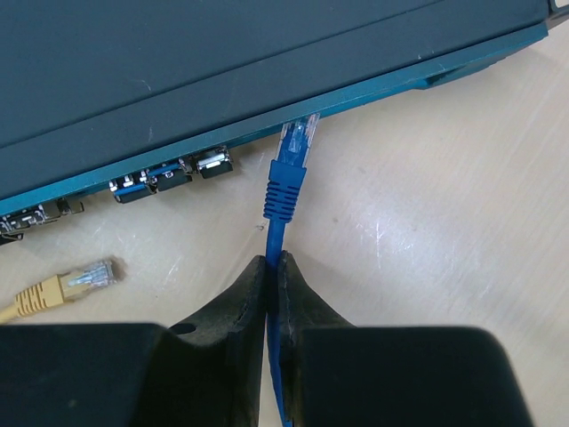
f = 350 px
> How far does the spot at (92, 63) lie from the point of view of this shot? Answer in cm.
11.2
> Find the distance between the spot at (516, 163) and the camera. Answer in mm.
163
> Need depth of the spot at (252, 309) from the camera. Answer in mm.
87
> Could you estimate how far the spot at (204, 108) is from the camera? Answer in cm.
11.4
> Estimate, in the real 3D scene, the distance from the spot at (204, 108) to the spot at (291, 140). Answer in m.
0.037
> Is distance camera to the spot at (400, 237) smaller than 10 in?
yes
